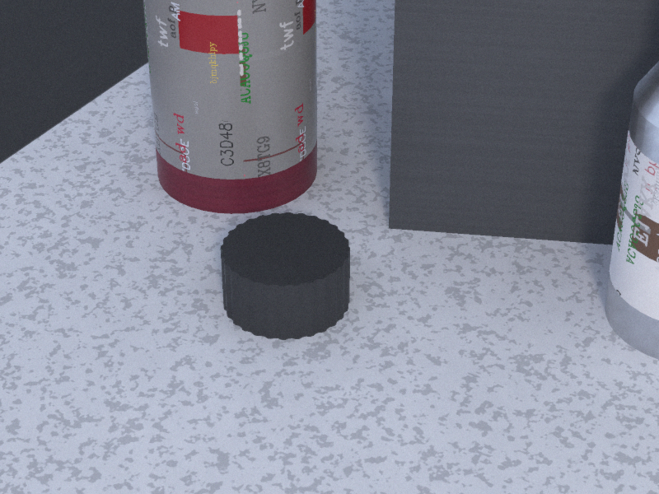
Q: How far off is point x=619, y=22 from whoever took this picture?
A: 0.464 m
Q: Under 0.35 m from the camera, the cap located at x=286, y=275?
A: No
Q: In the actual world, the cap located at x=286, y=275 is how far from point x=516, y=200?
A: 0.096 m
Q: Depth reading at point x=516, y=200?
A: 0.507 m
Q: Between point x=394, y=165 and point x=606, y=144, how far is it?
A: 0.074 m
Q: How far is point x=123, y=86 from me, looking through this camera?
A: 0.610 m
Q: How far does point x=123, y=86 sit from point x=254, y=277?
A: 0.181 m
Q: Depth of point x=394, y=165 from the viewer?
A: 0.506 m
